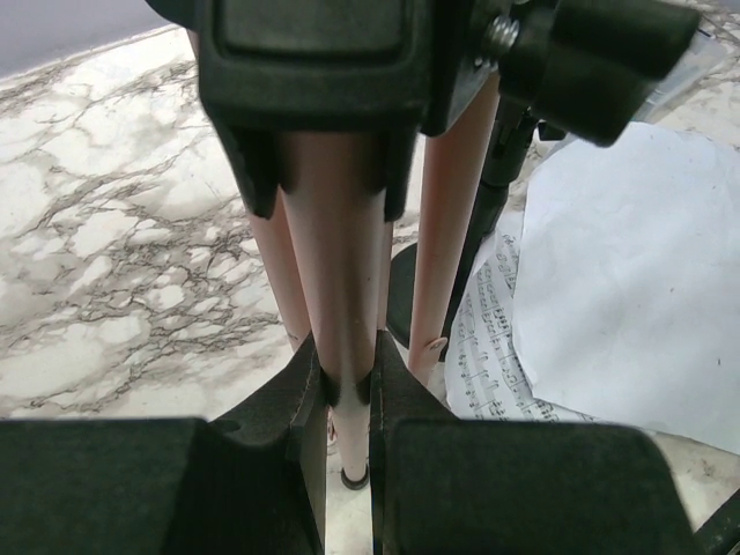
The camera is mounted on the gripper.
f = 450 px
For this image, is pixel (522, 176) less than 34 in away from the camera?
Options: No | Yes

Yes

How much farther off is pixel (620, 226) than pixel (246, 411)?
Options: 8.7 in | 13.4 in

13.4 in

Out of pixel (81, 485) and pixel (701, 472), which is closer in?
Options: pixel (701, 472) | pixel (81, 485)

pixel (81, 485)

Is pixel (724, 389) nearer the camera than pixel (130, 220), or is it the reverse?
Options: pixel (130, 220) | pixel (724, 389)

pixel (724, 389)

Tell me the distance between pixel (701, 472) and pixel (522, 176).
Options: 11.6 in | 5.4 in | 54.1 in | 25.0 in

11.6 in

